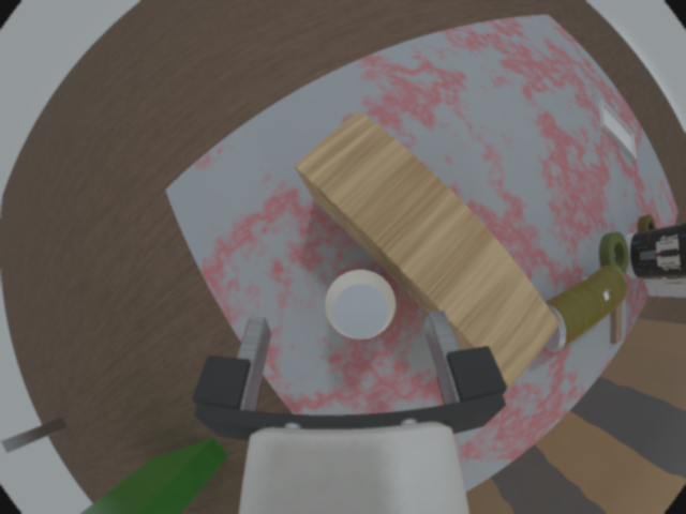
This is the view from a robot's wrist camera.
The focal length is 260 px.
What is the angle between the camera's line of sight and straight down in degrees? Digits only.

5

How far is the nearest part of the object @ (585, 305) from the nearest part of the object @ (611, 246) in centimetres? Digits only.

1.3

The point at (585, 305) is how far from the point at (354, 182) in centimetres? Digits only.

24.8

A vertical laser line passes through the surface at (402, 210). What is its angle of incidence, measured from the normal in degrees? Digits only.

0

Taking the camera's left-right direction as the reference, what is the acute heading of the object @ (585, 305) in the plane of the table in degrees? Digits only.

17

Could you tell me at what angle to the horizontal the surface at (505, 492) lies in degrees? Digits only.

90

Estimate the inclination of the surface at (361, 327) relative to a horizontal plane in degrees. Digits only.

0

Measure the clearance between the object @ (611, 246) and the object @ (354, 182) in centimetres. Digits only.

17.3

